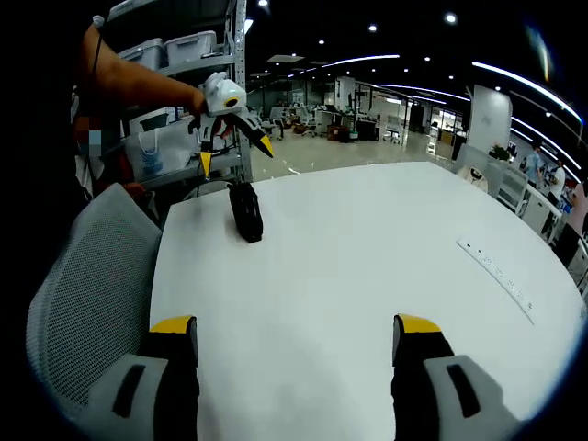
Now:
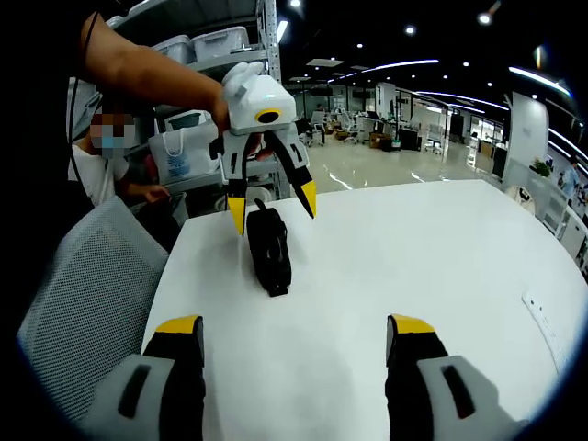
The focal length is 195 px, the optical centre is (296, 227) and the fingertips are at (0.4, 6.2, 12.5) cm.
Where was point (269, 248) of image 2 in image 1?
[247, 205]
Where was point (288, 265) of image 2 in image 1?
[260, 219]
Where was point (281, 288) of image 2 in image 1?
[256, 237]
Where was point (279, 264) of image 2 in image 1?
[255, 217]
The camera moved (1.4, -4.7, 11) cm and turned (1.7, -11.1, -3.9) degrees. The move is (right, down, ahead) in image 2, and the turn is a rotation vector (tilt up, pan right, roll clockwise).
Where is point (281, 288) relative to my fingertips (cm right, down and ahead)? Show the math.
In image 1: (256, 237)
Lens distortion: small
Without the rotation = (256, 237) rotated by (-1.7, 11.1, 3.9) degrees = (293, 241)
Disparity in y = 241 − 288 = -47 px
Pixels from centre = 241 − 227 = 14 px
Depth = (focal length × move down − pixels from centre × move ahead) / disparity = (195 × (-4.7) − 14 × 11) / (-47) = (-916.5 − 154) / (-47) = -1070.5 / (-47) = 22.8 cm
Right of the camera ≈ -1.8 cm
Down from the camera ≈ 7.4 cm
From the fingertips = (right, down, depth) − fingertips = (-1.8, 7.4, 22.8) − (0.4, 6.2, 12.5) = (-2.2, 1.2, 10.3) cm
Would closing now pinch that exact spot? no
